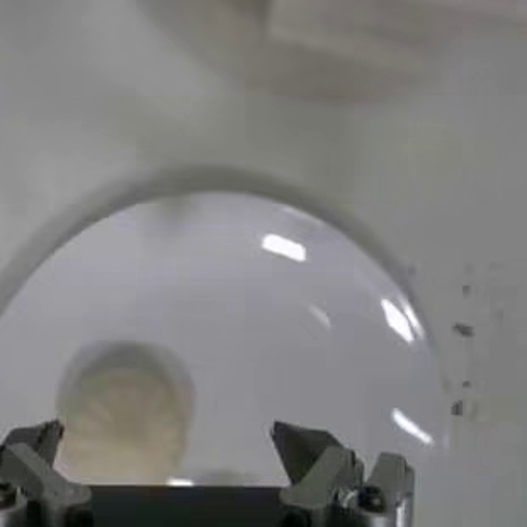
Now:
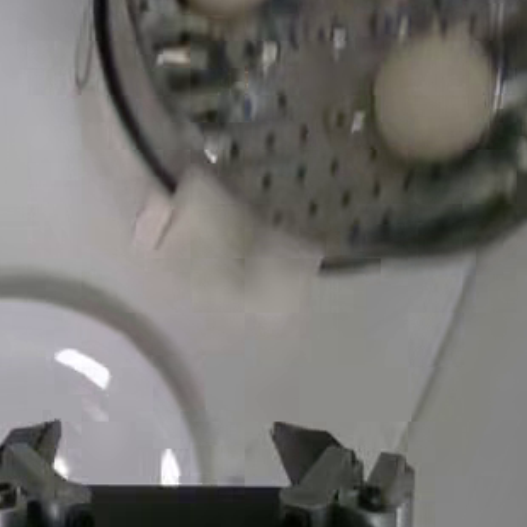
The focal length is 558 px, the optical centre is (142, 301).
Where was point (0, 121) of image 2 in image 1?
[49, 25]
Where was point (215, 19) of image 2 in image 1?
out of view
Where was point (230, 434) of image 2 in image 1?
[439, 277]
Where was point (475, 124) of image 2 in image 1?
out of view
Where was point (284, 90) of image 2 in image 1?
out of view
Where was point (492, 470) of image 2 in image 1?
out of view
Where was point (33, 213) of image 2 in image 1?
[122, 110]
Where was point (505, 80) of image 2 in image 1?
out of view
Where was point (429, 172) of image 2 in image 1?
out of view
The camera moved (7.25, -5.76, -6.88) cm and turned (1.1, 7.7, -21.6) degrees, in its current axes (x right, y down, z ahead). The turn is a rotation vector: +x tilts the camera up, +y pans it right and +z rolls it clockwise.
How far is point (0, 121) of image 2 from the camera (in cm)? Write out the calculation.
Same point in image 1: (49, 25)
Lens distortion: small
Corrected for the turn = (49, 25) rotated by (-1.1, -7.7, 21.6) degrees = (82, 4)
Disparity in y = 4 - 121 = -117 px
Pixels from centre = 4 - 301 = -297 px
Depth = (focal length * move down - pixels from centre * move ahead) / disparity = (558 * (-5.76) - (-297) * (-6.88)) / (-117) = (-3214.08 - 2043.36) / (-117) = -5257.44 / (-117) = 44.9 cm
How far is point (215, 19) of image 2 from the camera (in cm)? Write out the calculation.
Same point in image 1: out of view, so can't triangulate
Estimated depth ≈ 33.0 cm
